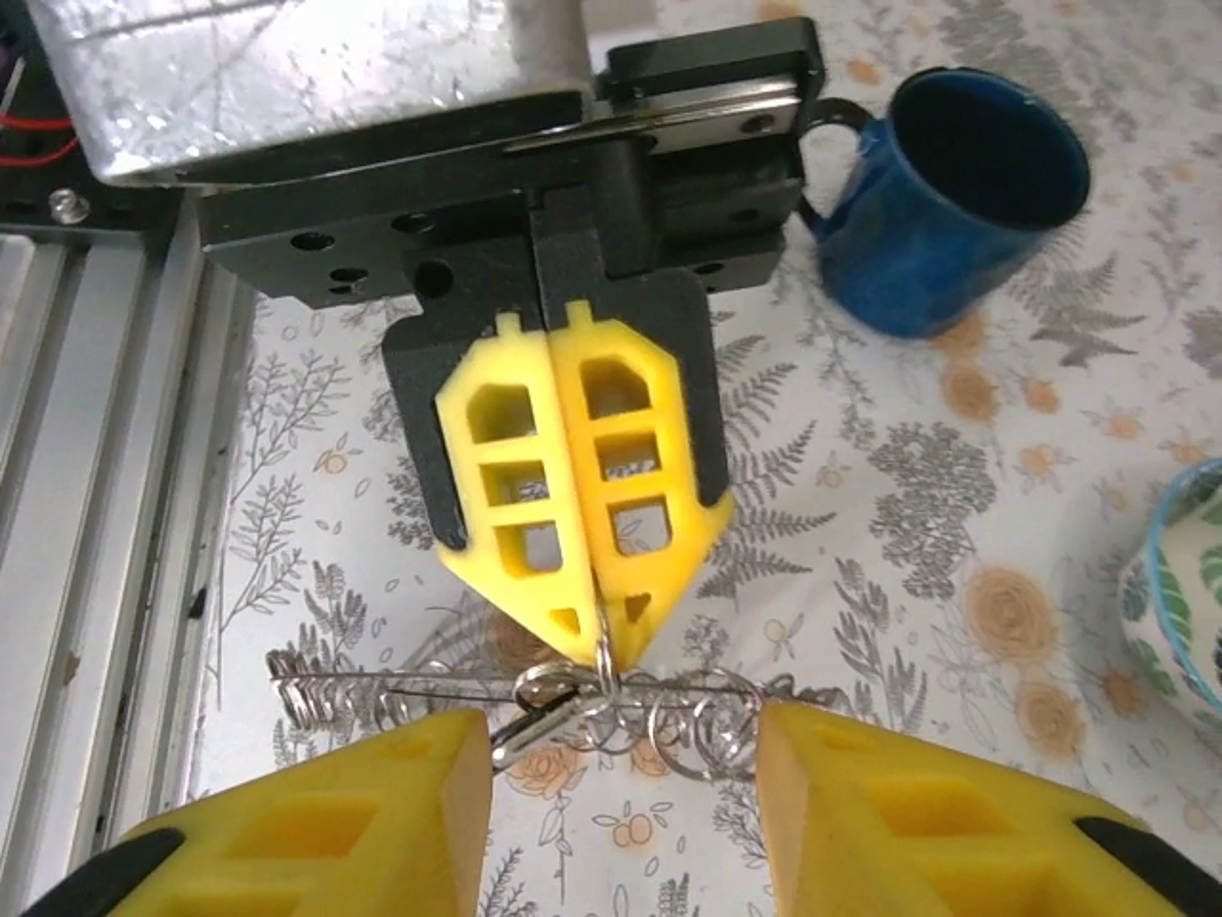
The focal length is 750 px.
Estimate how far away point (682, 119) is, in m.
0.119
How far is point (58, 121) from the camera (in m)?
0.308
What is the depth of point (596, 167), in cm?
11.2
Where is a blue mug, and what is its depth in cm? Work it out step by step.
Position in the image: (969, 172)
Opposite edges: (912, 76), (976, 300)
Span in the image = sqrt((976 - 912)^2 + (300 - 76)^2) = 233 px
Real span: about 9.7 cm
Depth = focal length * real span / span in the image = 750 * 9.7 / 233 = 31.2 cm
